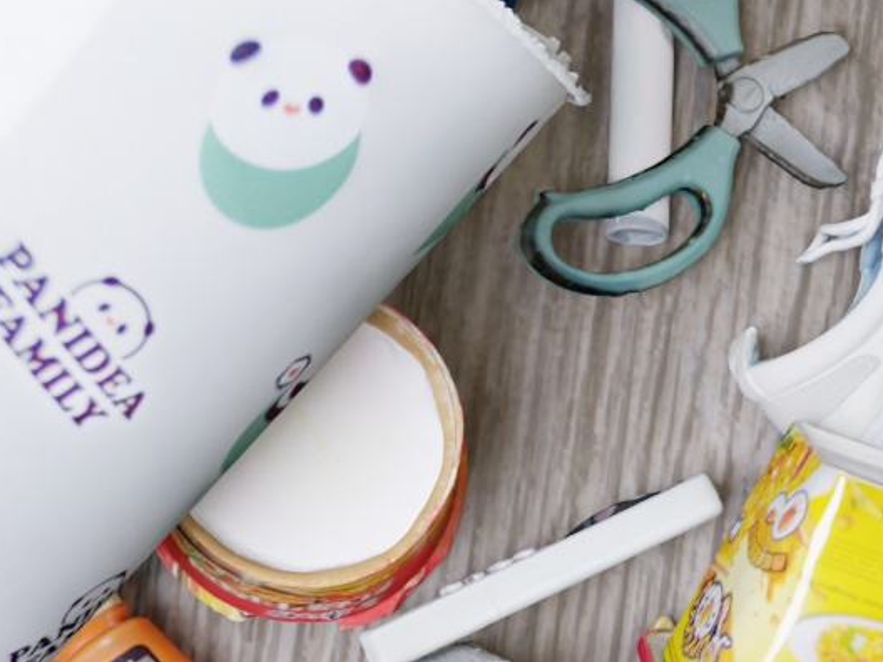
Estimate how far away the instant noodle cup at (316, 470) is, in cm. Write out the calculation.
Edges: (438, 352), (206, 606)
Physical span ≈ 13.1 cm
Apparent span = √((438 − 206)² + (606 − 352)²) = 344 px
Focal length ≈ 1530 px
Depth = focal length × physical span ÷ apparent span = 1530 × 13.1 ÷ 344 = 58.3 cm
